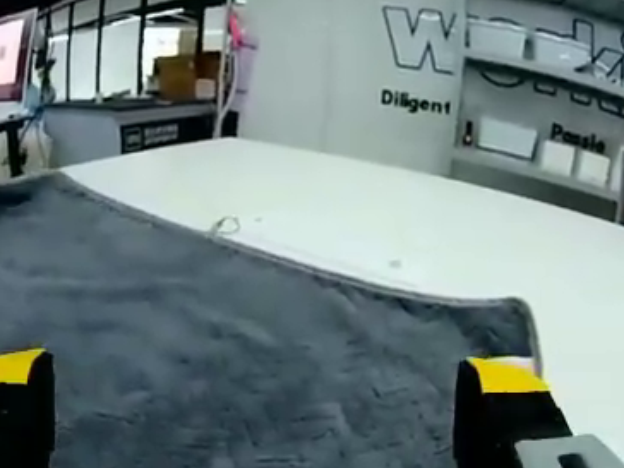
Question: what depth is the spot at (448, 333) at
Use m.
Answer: The depth is 0.302 metres.

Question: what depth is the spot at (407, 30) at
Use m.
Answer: The depth is 2.261 metres.

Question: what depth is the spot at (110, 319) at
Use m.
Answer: The depth is 0.259 metres.

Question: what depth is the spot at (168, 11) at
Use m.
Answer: The depth is 3.514 metres.

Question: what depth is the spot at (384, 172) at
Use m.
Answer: The depth is 0.902 metres.

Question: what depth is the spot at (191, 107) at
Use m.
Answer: The depth is 2.487 metres.

